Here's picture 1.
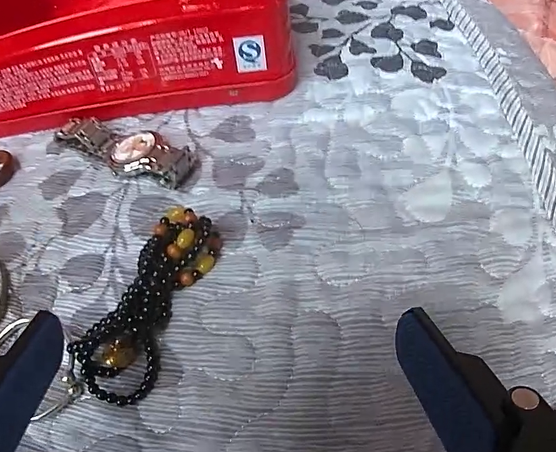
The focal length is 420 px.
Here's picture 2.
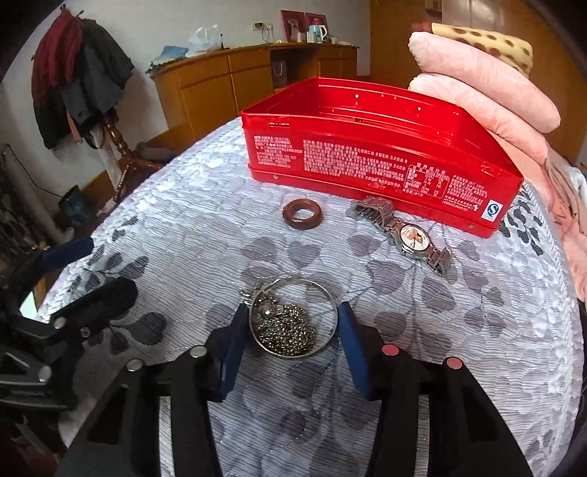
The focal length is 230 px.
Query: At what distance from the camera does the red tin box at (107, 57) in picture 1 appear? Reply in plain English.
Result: It's about 188 mm away.
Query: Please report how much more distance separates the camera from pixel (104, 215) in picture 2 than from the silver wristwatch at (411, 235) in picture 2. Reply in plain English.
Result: 935 mm farther.
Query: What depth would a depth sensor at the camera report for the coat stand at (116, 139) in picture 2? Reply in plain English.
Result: Maybe 960 mm.
